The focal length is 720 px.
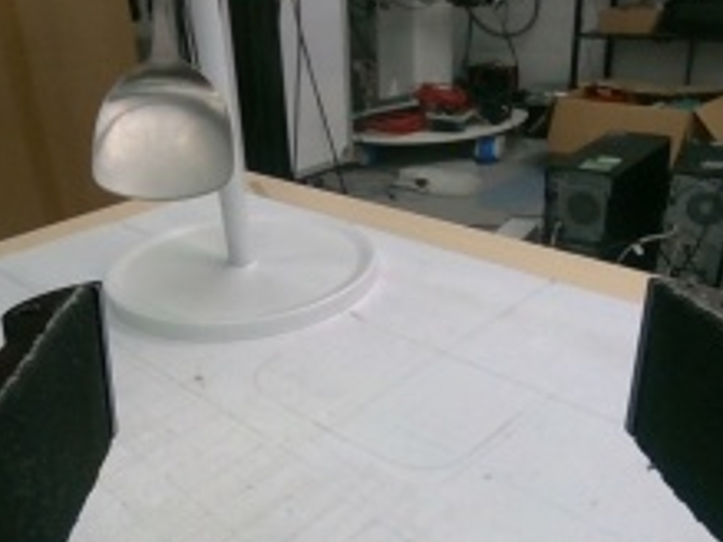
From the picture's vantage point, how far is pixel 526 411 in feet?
1.26

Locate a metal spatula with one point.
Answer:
(163, 133)

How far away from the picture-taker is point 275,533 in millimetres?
305

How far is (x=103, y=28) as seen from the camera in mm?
2032

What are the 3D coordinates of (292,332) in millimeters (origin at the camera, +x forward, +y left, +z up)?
(469, 46, -40)

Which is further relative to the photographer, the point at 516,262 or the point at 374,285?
the point at 516,262

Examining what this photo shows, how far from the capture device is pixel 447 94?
3303 millimetres

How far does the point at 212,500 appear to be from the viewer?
1.063 ft

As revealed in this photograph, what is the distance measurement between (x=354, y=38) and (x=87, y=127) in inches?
70.46

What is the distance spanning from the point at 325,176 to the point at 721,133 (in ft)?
4.60

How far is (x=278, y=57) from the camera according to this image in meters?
1.63

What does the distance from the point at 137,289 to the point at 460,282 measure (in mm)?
236

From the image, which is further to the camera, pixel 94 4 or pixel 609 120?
pixel 609 120

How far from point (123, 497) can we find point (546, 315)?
0.941 feet

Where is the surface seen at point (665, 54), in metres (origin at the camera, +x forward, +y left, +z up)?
(3.332, -1.332, 0.954)

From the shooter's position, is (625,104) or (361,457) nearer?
(361,457)

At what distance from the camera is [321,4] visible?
105.66 inches

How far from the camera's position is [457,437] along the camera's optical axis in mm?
363
